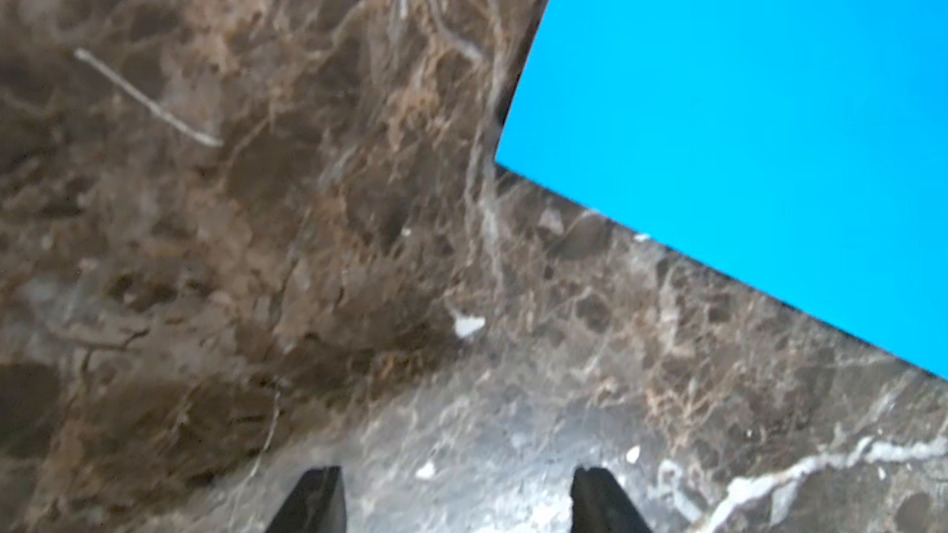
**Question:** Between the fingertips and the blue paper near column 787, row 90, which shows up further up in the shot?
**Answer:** The blue paper near column 787, row 90.

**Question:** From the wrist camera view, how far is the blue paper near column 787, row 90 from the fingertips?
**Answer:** About 0.133 m.

